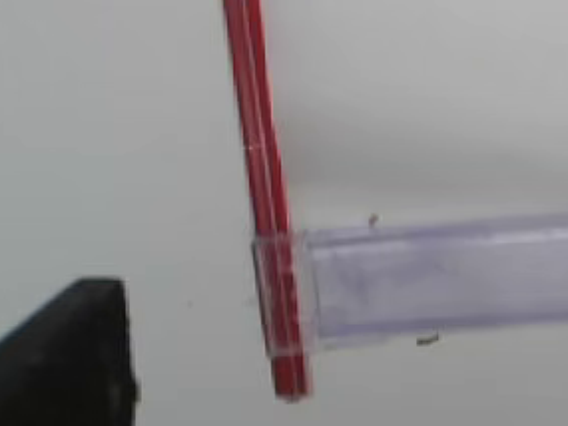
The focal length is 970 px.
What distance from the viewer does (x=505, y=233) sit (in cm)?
29.2

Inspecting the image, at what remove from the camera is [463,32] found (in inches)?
10.76

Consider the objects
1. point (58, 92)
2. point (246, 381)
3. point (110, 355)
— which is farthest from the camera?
point (246, 381)

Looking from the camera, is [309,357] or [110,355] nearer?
[110,355]

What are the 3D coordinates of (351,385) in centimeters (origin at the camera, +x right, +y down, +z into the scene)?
(2.2, 5.4, 31.6)

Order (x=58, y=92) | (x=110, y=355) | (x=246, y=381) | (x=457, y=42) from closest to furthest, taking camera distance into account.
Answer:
(x=110, y=355) → (x=457, y=42) → (x=58, y=92) → (x=246, y=381)

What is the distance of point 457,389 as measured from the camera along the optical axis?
0.312 m

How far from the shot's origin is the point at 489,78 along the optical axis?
0.277 meters

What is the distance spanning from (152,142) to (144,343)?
0.067 meters

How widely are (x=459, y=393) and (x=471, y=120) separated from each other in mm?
89

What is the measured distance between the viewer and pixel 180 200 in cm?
30.3

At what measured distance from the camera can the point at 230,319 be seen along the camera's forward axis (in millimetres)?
314

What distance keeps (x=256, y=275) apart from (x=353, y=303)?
0.032 meters

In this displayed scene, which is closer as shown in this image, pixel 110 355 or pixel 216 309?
pixel 110 355

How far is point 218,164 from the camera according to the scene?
0.297m

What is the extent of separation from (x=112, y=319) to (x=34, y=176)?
195mm

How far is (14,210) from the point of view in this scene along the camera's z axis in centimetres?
31.1

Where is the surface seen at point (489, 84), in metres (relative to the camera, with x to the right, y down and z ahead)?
(0.059, -0.037, 0.277)

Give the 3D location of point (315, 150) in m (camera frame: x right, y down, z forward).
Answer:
(0.009, -0.019, 0.292)

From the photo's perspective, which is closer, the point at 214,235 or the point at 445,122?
the point at 445,122

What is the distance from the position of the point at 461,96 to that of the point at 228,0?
7.3 cm

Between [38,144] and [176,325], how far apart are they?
0.071m

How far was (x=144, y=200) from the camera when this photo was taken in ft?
0.999
